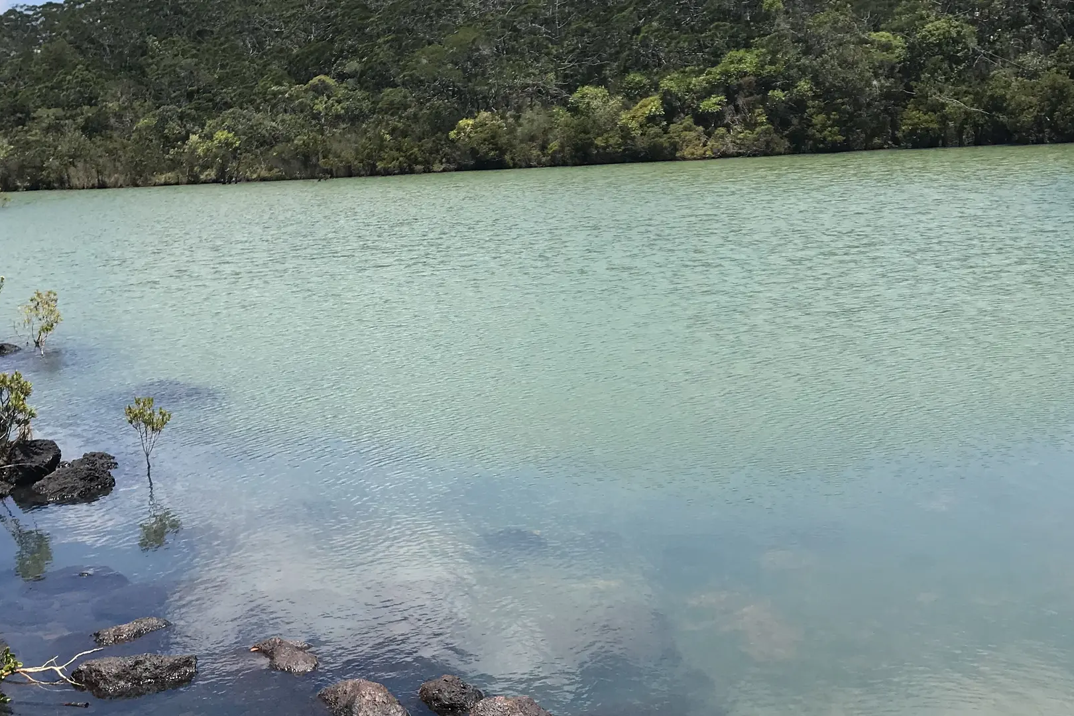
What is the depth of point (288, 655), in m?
5.469
